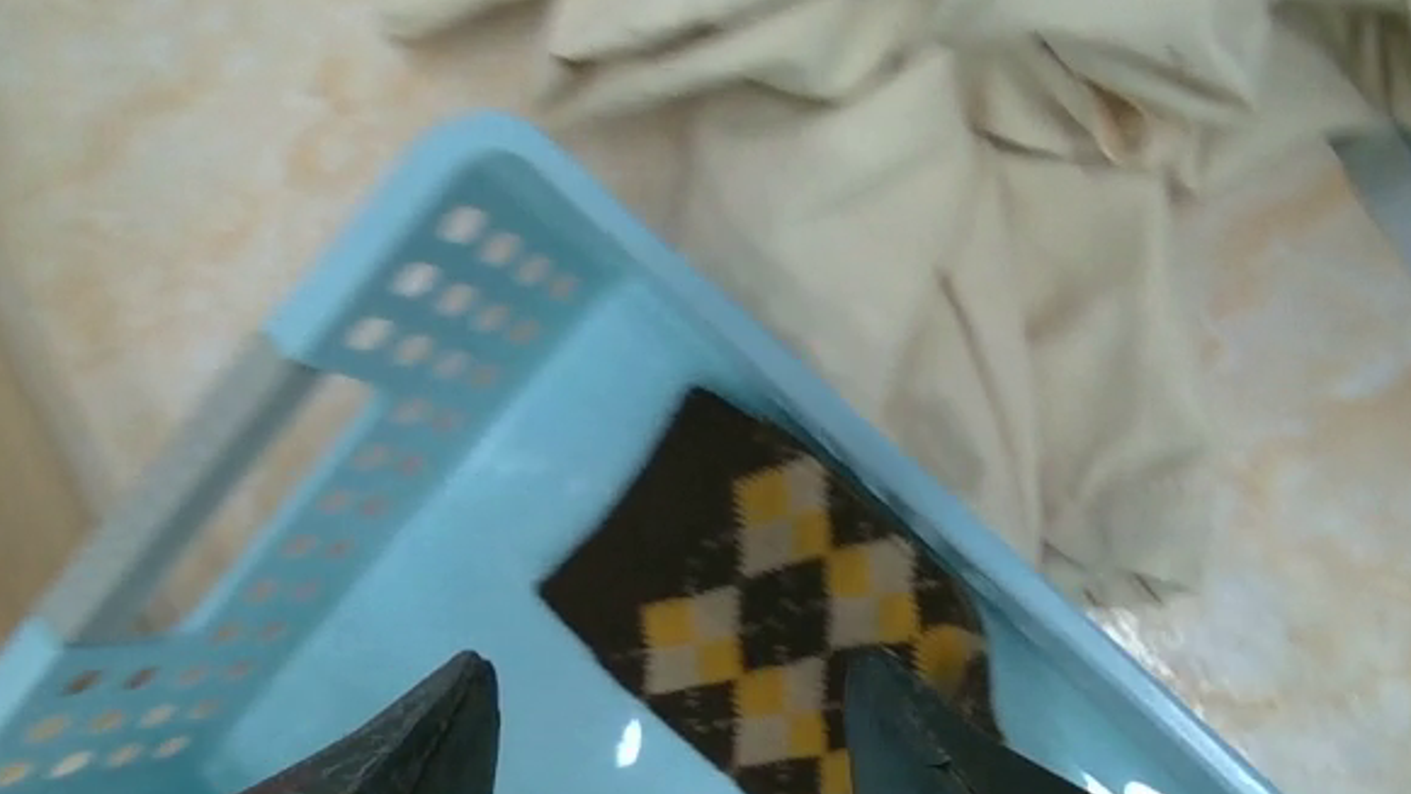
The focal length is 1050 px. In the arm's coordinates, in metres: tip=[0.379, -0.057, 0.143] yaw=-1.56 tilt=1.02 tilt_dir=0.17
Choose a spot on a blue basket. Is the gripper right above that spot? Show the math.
Blue basket: pixel (501, 302)
Where the gripper would land: (792, 666)
Error right in the picture ≈ -0.059 m
Error up in the picture ≈ 0.081 m
Picture right, in the arm's axes = (cos(yaw), sin(yaw)) = (cos(-1.56), sin(-1.56)) = (0.011, -1.000)
Picture up, in the arm's axes = (-sin(yaw), cos(yaw)) = (1.000, 0.011)
Move = error right × picture right + error up × picture up = -0.059 × (0.011, -1.000) + 0.081 × (1.000, 0.011) = (0.080, 0.060) m
Target = tip + move = (0.379, -0.057) + (0.080, 0.060) = (0.459, 0.003) m
Distance to move = √(0.080² + 0.060²) = 0.100 m
Lined up (within 0.02 m)? 0.100 ≥ 0.02, so no
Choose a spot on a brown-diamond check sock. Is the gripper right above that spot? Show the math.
Brown-diamond check sock: pixel (744, 574)
Where the gripper would land: (792, 666)
Error right in the picture ≈ -0.011 m
Error up in the picture ≈ 0.022 m
Picture right, in the arm's axes = (cos(yaw), sin(yaw)) = (cos(-1.56), sin(-1.56)) = (0.011, -1.000)
Picture up, in the arm's axes = (-sin(yaw), cos(yaw)) = (1.000, 0.011)
Move = error right × picture right + error up × picture up = -0.011 × (0.011, -1.000) + 0.022 × (1.000, 0.011) = (0.022, 0.011) m
Target = tip + move = (0.379, -0.057) + (0.022, 0.011) = (0.401, -0.046) m
Distance to move = √(0.022² + 0.011²) = 0.025 m
Lined up (within 0.02 m)? 0.025 ≥ 0.02, so no
